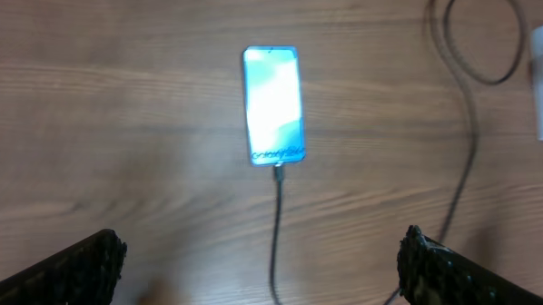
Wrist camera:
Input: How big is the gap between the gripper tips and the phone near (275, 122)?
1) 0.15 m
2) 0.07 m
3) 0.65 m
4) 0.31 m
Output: 4
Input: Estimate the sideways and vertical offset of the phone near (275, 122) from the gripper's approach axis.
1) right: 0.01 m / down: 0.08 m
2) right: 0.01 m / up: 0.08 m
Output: 1
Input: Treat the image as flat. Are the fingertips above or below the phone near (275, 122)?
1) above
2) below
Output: 2
